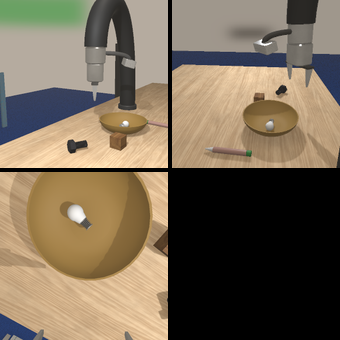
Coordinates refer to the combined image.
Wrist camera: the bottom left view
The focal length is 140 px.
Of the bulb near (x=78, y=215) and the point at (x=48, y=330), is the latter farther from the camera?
Yes.

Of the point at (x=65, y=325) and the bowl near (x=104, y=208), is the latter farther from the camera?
No.

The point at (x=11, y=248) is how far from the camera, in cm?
24.6 centimetres.

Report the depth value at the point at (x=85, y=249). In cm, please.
22.5 centimetres.

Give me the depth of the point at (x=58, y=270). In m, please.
0.200 metres.

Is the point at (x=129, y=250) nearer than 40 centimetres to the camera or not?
Yes.

